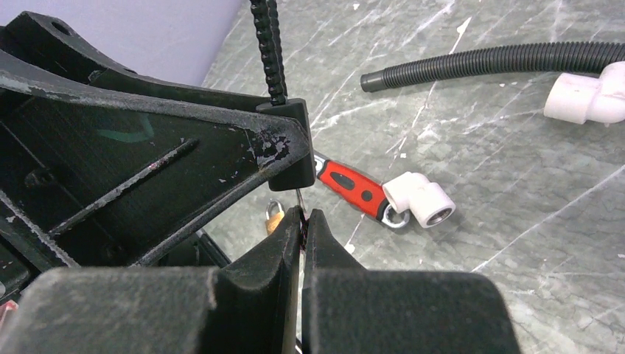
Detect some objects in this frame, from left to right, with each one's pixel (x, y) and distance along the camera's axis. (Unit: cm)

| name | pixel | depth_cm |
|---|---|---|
| red adjustable wrench | [368, 195] | 36.6 |
| white PVC pipe elbow | [428, 203] | 30.0 |
| black corrugated hose | [567, 57] | 28.0 |
| white PVC pipe elbow | [573, 98] | 25.6 |

